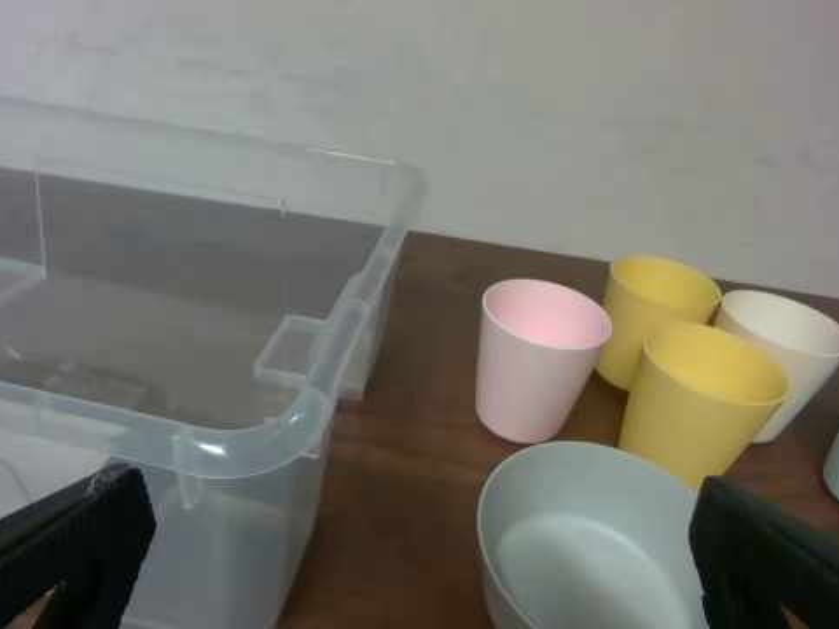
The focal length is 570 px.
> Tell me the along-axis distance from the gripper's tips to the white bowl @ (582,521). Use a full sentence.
The axial distance from the jaws to the white bowl @ (582,521) is 15.8 centimeters.
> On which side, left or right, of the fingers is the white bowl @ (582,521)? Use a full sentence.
Relative to the end effector, the white bowl @ (582,521) falls on the right.
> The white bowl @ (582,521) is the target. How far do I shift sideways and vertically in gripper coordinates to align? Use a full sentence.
To line the gripper up with the white bowl @ (582,521) in its own frame, it should move 9.0 centimeters to the right and 15.7 centimeters down.
